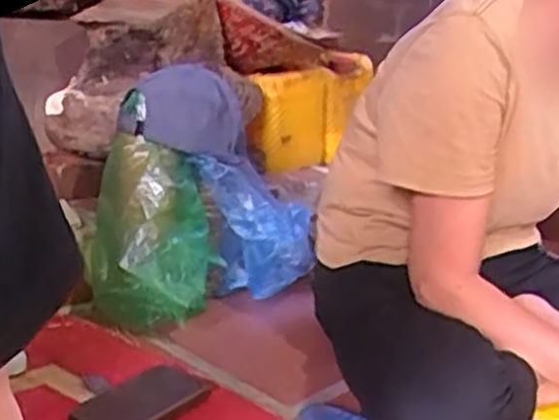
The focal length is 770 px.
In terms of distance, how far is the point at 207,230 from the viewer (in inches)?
41.18

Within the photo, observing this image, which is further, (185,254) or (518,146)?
(185,254)

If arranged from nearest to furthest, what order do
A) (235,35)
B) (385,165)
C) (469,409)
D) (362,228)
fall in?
(469,409)
(385,165)
(362,228)
(235,35)

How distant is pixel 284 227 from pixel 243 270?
116mm

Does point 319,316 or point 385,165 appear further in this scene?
point 319,316

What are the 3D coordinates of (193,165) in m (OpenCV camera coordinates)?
(-0.113, -0.059, 1.005)

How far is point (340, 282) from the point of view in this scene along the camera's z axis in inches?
38.53

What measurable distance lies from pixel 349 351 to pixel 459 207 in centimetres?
19.9

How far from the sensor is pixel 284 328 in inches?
42.48

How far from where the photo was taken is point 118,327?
1023 mm

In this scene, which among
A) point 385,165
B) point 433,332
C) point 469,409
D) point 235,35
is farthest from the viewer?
point 235,35

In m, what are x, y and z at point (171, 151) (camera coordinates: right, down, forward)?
(-0.139, -0.076, 0.987)

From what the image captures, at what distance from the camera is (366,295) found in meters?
0.91

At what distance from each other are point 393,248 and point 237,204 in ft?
0.74

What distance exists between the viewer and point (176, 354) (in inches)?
37.92

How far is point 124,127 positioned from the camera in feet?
3.23

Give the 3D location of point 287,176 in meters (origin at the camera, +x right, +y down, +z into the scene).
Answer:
(0.015, -0.059, 1.373)

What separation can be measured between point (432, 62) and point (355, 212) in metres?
0.28

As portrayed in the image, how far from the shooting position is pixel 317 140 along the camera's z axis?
148.4 cm

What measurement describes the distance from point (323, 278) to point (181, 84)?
1.040 feet

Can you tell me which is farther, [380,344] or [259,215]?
[259,215]

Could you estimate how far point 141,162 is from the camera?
0.97 meters

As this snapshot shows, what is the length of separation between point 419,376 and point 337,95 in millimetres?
824
